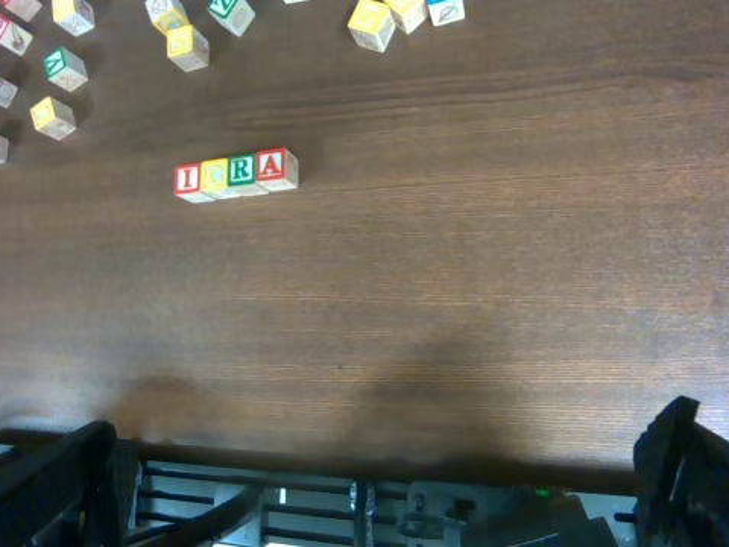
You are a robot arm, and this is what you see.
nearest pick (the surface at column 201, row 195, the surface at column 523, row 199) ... surface at column 523, row 199
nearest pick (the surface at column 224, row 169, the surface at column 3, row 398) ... surface at column 224, row 169
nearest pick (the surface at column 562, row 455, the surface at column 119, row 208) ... surface at column 562, row 455
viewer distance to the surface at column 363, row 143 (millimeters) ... 467
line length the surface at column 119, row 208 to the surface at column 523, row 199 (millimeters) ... 424
